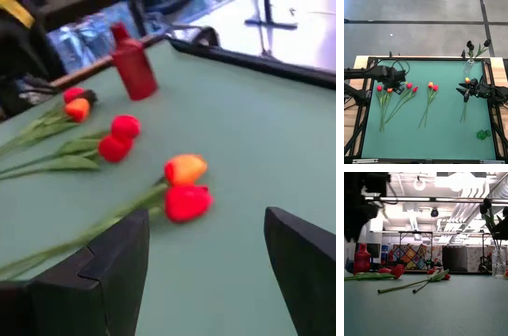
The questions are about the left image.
Which is the more distant of pixel (195,179) and the red vase at (133,60)?
[A] pixel (195,179)
[B] the red vase at (133,60)
B
Checking: how far is pixel (73,126) from my camera right now?
[A] 54.5 cm
[B] 27.4 cm
A
How much farther from the camera is pixel (236,192) than pixel (208,319)?
[A] 8.5 cm
[B] 34.0 cm
[C] 17.0 cm
A
Is pixel (223,15) nearer than 210 cm to the camera or not?
[A] No
[B] Yes
A
Need to know the nearer one: pixel (40,103) or pixel (246,195).
[A] pixel (40,103)
[B] pixel (246,195)
B
